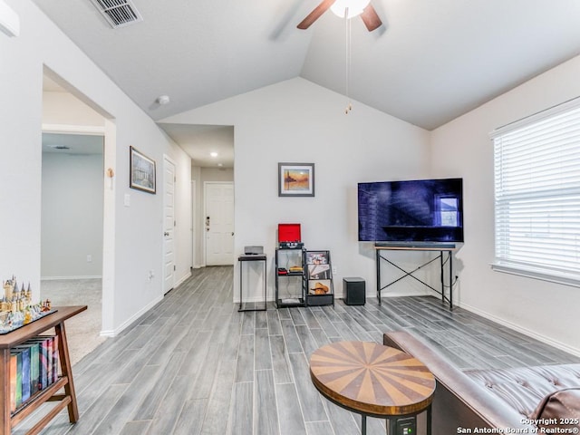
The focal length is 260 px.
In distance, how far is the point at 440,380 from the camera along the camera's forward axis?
90 centimetres

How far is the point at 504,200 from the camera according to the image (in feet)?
9.46

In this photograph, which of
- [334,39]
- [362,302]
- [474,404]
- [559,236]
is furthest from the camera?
[362,302]

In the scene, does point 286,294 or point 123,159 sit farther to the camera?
point 286,294

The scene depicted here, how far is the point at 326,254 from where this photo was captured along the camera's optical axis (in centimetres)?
371

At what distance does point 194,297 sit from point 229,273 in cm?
181

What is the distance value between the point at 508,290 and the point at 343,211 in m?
2.09

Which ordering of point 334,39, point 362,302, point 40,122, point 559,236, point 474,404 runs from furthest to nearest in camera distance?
point 362,302 → point 334,39 → point 559,236 → point 40,122 → point 474,404

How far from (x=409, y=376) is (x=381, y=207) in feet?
9.40

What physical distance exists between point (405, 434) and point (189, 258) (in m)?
5.39

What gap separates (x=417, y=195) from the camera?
11.3 feet

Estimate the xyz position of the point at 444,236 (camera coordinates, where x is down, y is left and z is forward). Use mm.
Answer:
(236, -1966, 3309)

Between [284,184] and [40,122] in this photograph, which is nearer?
[40,122]

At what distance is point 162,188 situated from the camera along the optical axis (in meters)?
3.94

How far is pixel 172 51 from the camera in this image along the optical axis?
8.25 ft

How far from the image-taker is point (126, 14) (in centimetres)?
197

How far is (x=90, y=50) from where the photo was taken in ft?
7.11

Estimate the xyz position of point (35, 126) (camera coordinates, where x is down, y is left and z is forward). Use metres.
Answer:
(-0.58, 1.63, 1.66)

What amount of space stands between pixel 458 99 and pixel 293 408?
3.64 meters

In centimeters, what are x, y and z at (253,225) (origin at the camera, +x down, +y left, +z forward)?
(11, 53, 375)

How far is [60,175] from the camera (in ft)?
16.7

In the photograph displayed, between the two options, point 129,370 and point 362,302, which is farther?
point 362,302

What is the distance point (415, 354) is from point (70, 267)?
6315 mm
